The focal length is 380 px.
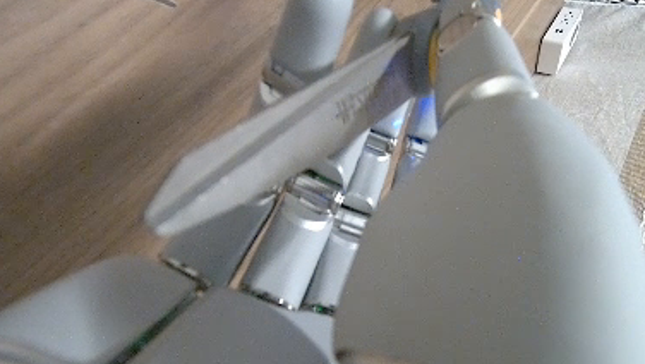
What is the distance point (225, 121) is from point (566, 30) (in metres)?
0.873

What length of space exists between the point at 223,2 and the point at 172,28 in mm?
32

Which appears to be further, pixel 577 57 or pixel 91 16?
pixel 577 57

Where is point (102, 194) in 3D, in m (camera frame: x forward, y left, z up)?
(0.203, 0.103, -0.007)

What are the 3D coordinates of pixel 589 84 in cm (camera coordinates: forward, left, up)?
(74.6, -56.2, 18.9)

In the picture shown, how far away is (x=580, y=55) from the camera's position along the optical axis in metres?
0.815

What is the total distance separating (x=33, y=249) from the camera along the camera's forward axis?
0.617 ft

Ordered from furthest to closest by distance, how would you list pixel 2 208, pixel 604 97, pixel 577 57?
1. pixel 577 57
2. pixel 604 97
3. pixel 2 208

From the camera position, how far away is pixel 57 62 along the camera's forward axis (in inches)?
7.00

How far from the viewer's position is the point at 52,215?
19.0cm

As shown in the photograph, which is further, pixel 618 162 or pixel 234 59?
pixel 618 162

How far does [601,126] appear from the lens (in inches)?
26.04

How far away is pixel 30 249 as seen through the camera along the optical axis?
18.7 centimetres

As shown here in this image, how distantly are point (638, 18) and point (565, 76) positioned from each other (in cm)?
26.4

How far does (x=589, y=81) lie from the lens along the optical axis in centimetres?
75.3

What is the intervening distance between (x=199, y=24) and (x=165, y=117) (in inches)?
1.87

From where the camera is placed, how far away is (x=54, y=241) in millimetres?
193

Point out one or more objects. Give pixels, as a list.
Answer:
- scissors (314, 119)
